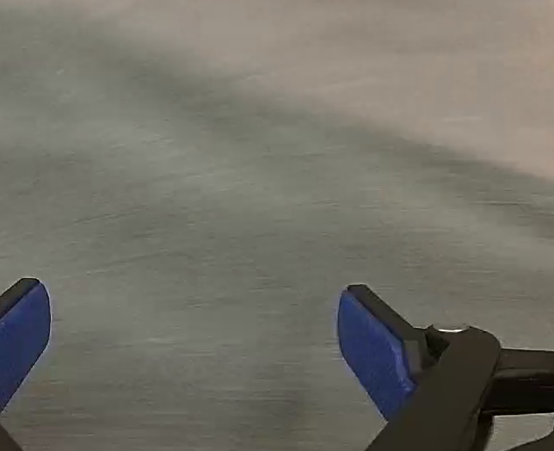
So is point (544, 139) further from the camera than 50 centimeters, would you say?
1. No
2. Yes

1

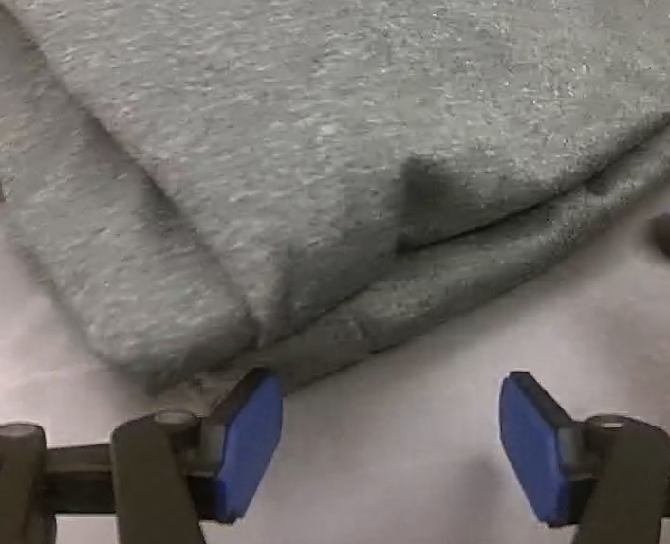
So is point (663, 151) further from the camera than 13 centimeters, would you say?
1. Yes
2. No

1

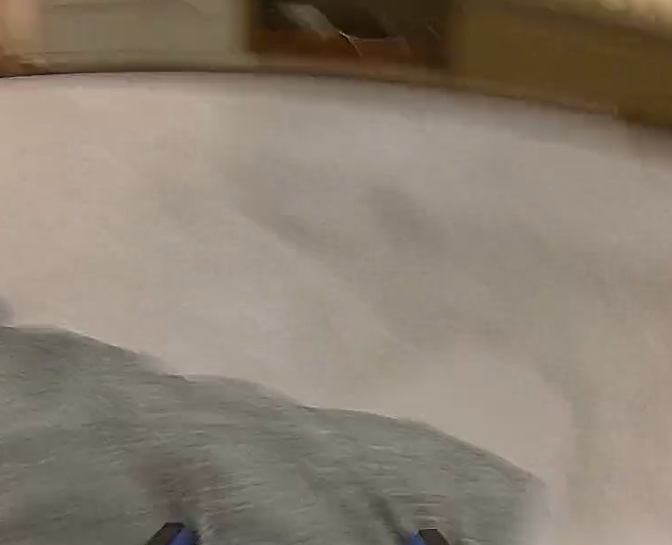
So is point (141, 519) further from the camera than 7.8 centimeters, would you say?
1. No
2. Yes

2

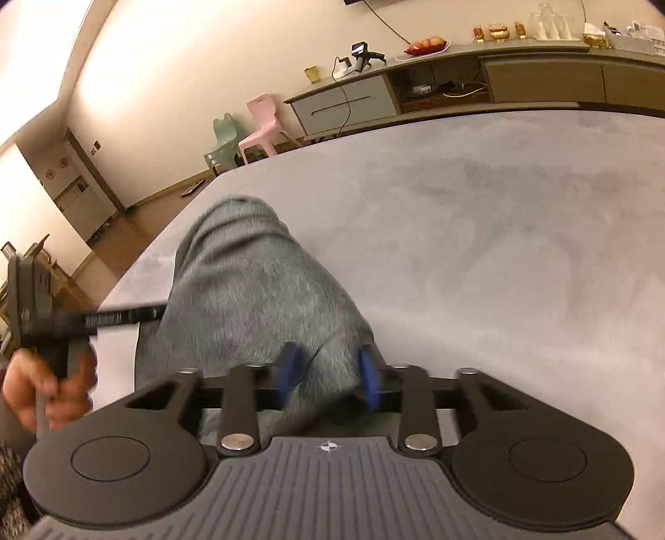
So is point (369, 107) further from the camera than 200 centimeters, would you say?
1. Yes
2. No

2

